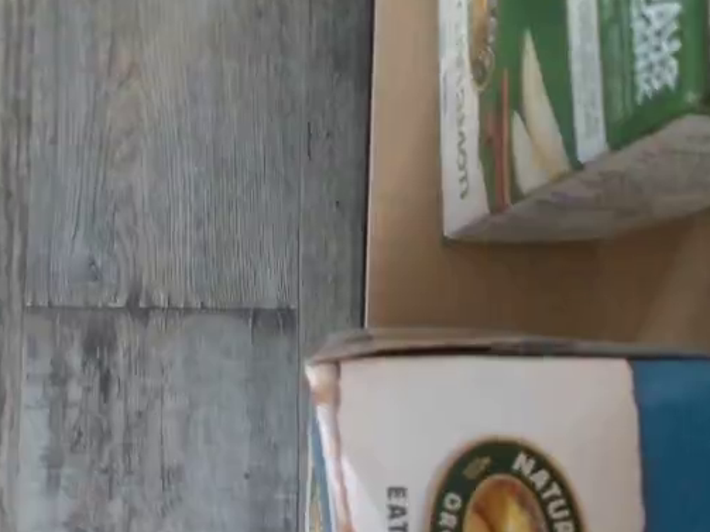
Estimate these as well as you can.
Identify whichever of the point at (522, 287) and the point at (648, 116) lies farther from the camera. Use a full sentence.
Comparing the point at (522, 287) with the point at (648, 116), the object at greater depth is the point at (522, 287).
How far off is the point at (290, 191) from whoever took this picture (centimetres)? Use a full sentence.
The distance between the lens and the point at (290, 191) is 42.2 centimeters.
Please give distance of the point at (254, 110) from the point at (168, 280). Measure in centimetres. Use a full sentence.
A string stretched from the point at (254, 110) to the point at (168, 280) would measure 9.4 centimeters.
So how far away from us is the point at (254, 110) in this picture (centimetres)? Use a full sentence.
The distance between the lens and the point at (254, 110) is 42.4 centimeters.
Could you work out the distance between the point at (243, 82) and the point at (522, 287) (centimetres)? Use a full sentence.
The vector from the point at (243, 82) to the point at (522, 287) has a length of 17.9 centimeters.
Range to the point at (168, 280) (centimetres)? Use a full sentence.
The range from the camera to the point at (168, 280) is 41.3 centimeters.
